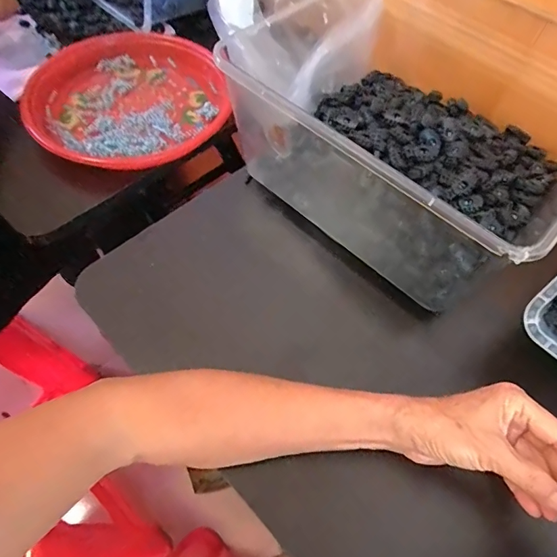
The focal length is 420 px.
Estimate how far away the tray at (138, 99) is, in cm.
52.3
